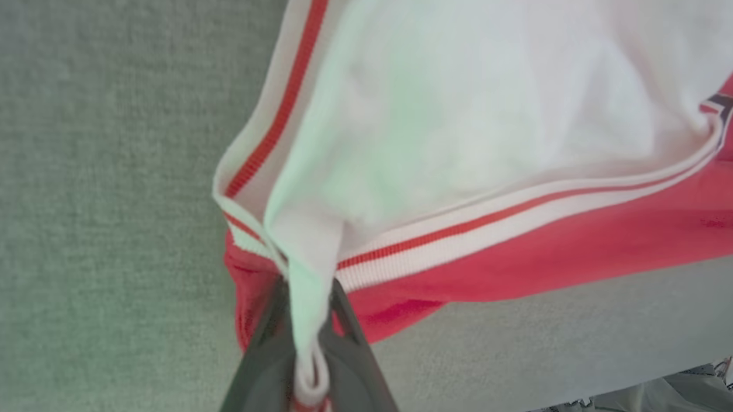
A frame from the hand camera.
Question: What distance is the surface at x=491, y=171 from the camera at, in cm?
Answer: Measured from the camera, the surface at x=491, y=171 is 12.2 centimeters away.

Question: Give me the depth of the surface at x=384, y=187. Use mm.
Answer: The distance from the camera to the surface at x=384, y=187 is 108 millimeters.

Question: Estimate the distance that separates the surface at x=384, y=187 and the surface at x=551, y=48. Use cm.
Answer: The Euclidean distance from the surface at x=384, y=187 to the surface at x=551, y=48 measures 5.9 centimeters.

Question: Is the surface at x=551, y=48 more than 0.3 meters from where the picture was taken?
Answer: no

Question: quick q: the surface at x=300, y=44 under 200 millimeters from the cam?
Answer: yes

